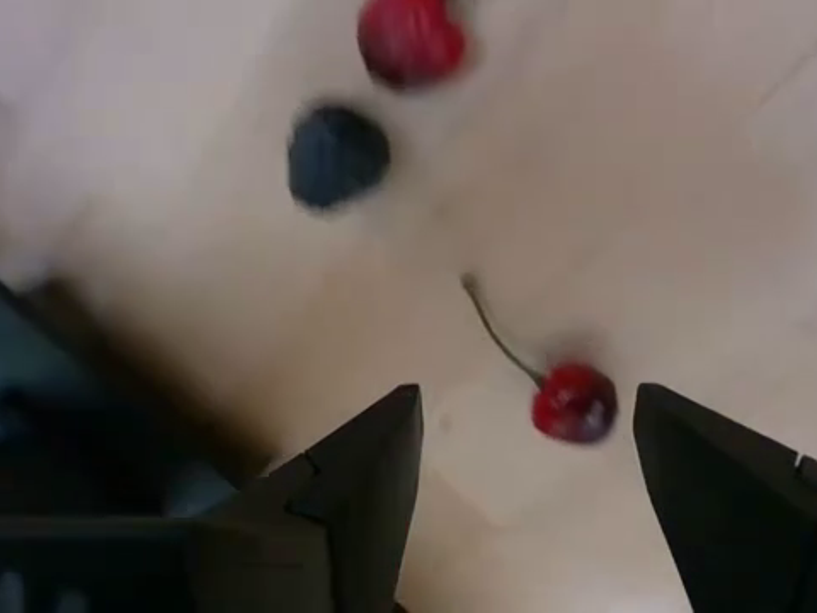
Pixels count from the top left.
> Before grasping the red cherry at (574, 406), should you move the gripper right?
yes
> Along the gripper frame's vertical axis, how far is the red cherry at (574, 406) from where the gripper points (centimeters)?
down by 2.2cm
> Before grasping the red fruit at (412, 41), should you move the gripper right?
no
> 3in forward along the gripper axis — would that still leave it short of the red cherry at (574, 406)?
no
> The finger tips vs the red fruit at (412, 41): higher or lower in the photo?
lower
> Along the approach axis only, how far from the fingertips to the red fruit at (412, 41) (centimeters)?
3.6cm
